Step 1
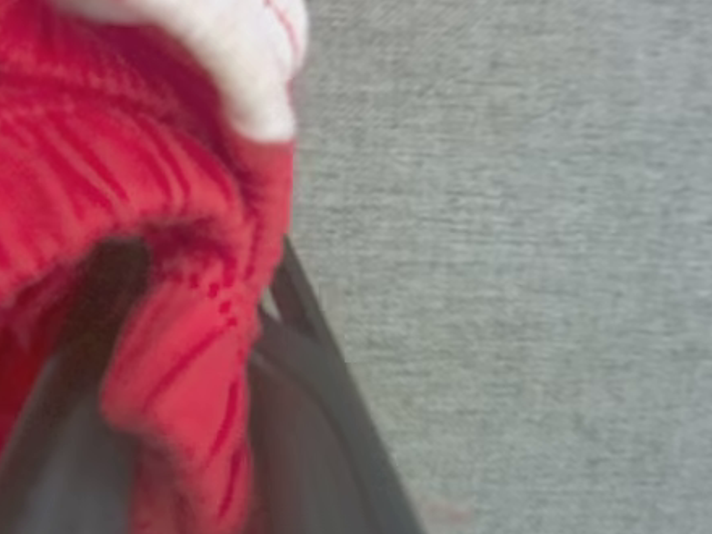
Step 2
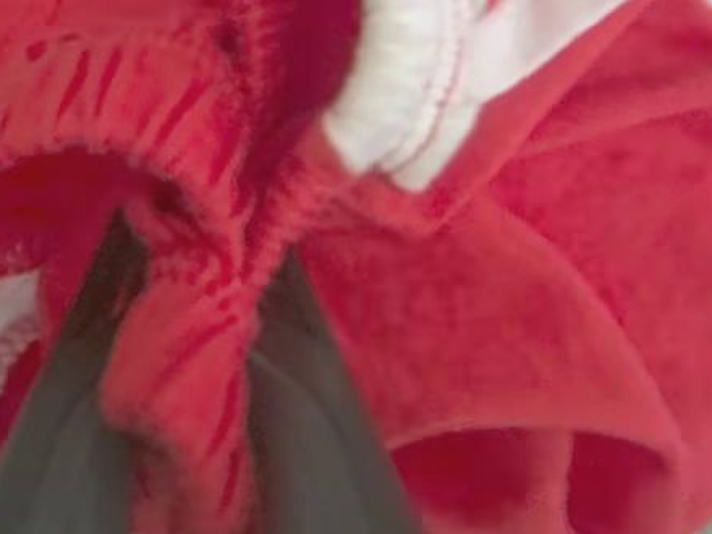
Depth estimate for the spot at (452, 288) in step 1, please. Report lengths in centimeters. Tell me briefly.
Maybe 12.9 cm.

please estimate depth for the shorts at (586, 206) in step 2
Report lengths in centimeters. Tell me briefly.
Roughly 14.7 cm.

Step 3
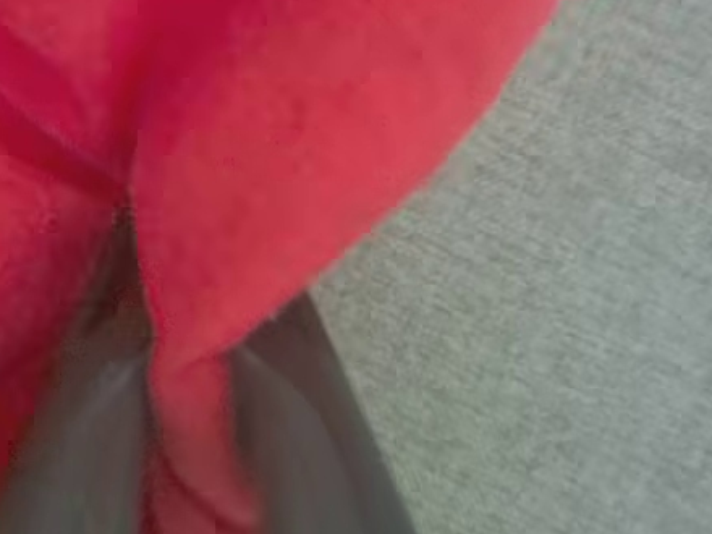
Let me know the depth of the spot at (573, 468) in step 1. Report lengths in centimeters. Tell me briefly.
Approximately 14.5 cm.

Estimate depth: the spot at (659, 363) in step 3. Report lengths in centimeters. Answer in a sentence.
The depth is 13.7 cm.

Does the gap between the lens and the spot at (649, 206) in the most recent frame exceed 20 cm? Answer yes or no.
No

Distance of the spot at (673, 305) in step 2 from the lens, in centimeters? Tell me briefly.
15.2 cm, roughly.

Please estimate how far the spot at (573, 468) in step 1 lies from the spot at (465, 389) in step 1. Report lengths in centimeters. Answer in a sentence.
It's about 2.4 cm.

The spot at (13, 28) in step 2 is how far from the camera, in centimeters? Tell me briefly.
About 13.6 cm from the camera.

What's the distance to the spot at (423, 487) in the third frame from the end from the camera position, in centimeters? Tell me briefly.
Maybe 13.9 cm.

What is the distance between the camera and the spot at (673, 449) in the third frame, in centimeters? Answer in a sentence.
The camera is 14.0 cm from the spot at (673, 449) in the third frame.

